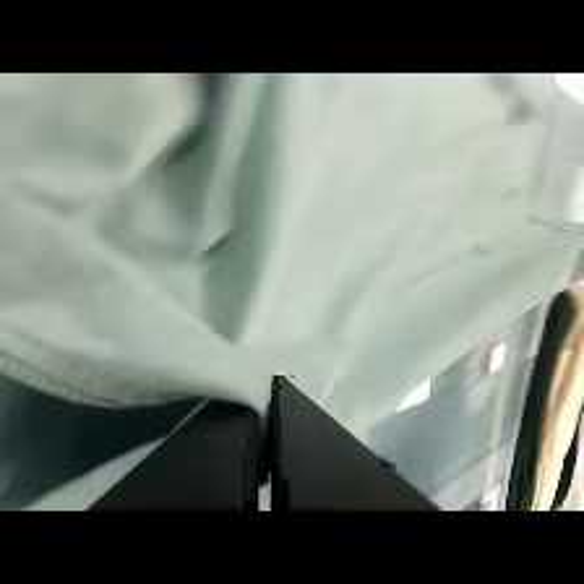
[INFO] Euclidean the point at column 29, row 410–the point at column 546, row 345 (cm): 76
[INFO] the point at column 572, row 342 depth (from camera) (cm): 92
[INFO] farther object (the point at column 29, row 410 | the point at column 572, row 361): point at column 572, row 361
